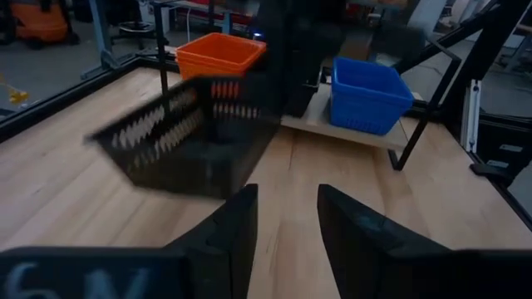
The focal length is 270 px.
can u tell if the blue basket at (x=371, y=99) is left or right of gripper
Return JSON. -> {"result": "right"}
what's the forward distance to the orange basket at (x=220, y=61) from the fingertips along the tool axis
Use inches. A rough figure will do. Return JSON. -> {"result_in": 13}
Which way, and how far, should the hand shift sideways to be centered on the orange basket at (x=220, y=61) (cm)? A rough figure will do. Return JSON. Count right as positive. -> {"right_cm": -8}
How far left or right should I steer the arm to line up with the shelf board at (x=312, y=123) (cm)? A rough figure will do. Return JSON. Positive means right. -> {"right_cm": 6}
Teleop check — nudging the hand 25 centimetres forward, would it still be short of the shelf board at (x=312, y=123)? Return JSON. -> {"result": true}
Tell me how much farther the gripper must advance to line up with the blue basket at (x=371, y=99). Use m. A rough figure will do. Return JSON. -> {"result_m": 0.29}
